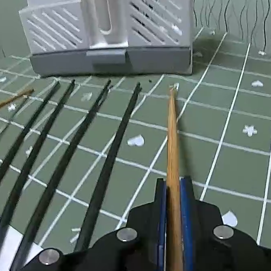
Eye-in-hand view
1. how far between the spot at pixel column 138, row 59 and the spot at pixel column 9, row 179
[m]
about 0.208 metres
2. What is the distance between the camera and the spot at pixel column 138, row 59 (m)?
about 0.308 metres
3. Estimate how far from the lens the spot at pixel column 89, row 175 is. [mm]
about 211 millimetres
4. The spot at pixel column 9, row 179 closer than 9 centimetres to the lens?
no
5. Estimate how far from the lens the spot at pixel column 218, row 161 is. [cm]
about 20.3 centimetres
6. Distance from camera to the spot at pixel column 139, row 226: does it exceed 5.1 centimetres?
yes
